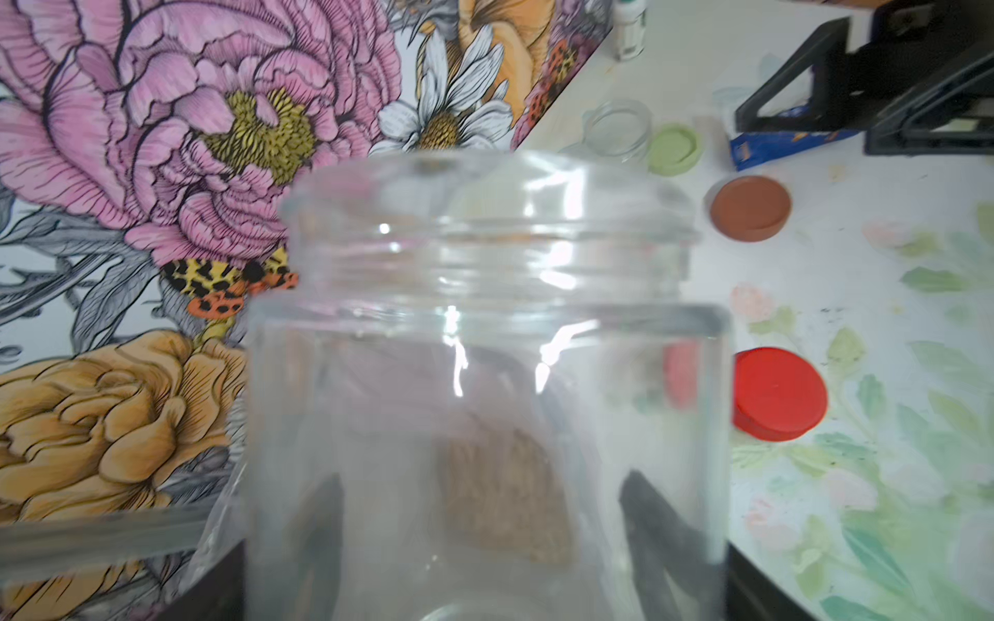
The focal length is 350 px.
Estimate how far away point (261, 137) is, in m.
0.357
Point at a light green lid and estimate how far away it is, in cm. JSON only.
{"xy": [674, 147], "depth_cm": 52.2}
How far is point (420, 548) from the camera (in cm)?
6.9
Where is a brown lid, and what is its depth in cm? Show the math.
Location: (750, 208)
Edges: (735, 239), (766, 177)
Apparent size = √((766 - 735)² + (239 - 177)²) = 69 px
Actual size ≈ 8.7 cm
Depth = focal length × actual size / apparent size = 350 × 8.7 / 69 = 44.1 cm
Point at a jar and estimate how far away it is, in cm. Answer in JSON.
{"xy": [433, 516], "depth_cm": 7.6}
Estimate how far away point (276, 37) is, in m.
0.327
